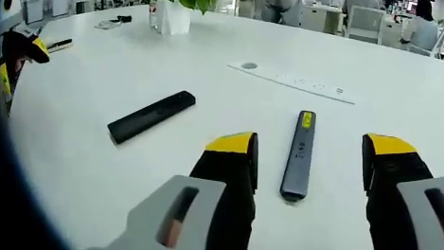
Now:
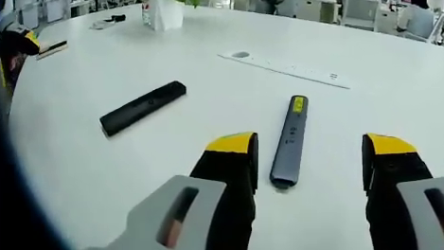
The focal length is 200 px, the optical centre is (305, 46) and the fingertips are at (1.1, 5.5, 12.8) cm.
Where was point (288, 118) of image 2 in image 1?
[297, 134]
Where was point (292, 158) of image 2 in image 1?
[301, 173]
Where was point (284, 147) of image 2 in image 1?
[293, 161]
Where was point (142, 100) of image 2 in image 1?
[151, 109]
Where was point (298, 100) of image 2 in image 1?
[307, 116]
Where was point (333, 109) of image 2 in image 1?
[340, 124]
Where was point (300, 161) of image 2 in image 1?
[309, 176]
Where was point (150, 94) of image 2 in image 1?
[159, 103]
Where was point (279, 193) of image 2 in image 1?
[289, 206]
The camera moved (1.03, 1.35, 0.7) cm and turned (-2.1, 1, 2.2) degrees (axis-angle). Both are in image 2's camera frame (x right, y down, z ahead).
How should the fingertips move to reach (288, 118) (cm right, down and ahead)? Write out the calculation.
In image 1: (297, 134)
Lens distortion: small
Corrected for the turn = (297, 134) rotated by (2.1, -1, -2.2) degrees = (297, 126)
Shift in x = 297 - 288 = 9 px, too small to triangulate
Depth ~ 22.5 cm
Right of the camera ~ -2.0 cm
Down from the camera ~ 8.6 cm
From the fingertips = (right, down, depth) - fingertips = (-2.0, 8.6, 22.5) - (1.1, 5.5, 12.8) = (-3.1, 3.1, 9.7) cm
Would closing now pinch that exact spot? no
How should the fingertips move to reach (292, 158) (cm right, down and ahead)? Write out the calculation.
In image 1: (301, 173)
Lens distortion: too large to triangulate
Depth ~ 16.6 cm
Right of the camera ~ -1.2 cm
Down from the camera ~ 10.5 cm
From the fingertips = (right, down, depth) - fingertips = (-1.2, 10.5, 16.6) - (1.1, 5.5, 12.8) = (-2.3, 5.0, 3.8) cm
Would closing now pinch that exact spot? no
